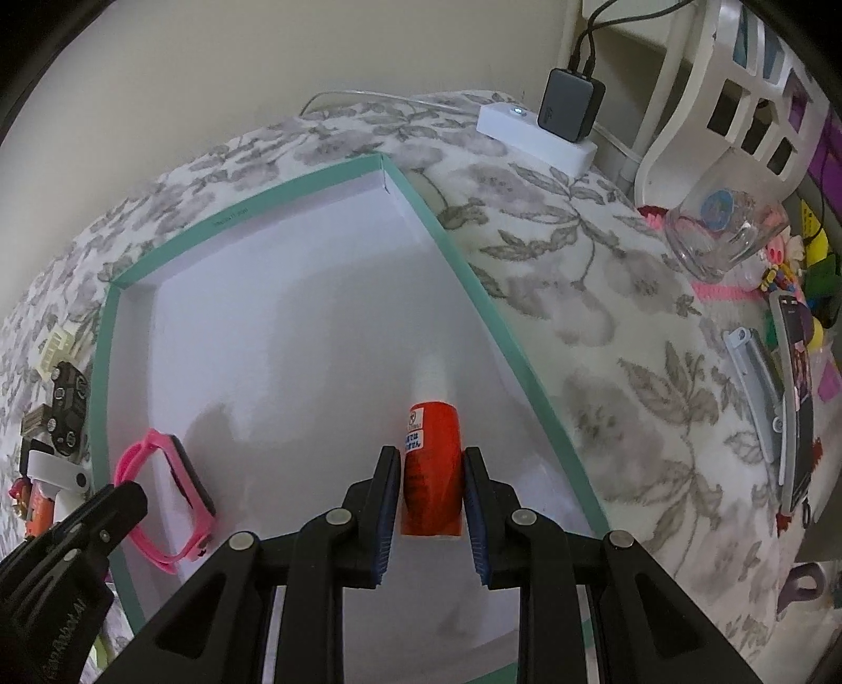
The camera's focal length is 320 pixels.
- What does the red glue bottle at (432, 463) measure across? A rough figure will do.
- 0.02 meters
- Tell me how far into the scene the red glue bottle at (432, 463) sits, measured from the camera. A rough figure will do.
- 0.11 meters
